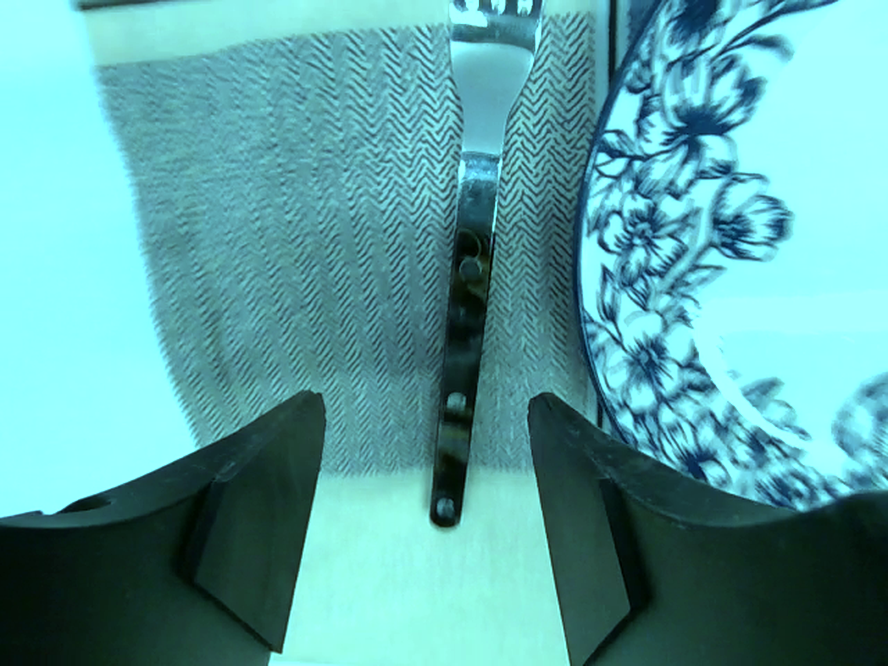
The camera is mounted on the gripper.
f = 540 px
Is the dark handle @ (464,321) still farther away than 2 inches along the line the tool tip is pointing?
nope
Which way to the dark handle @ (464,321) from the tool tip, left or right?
Right, judging by the image.
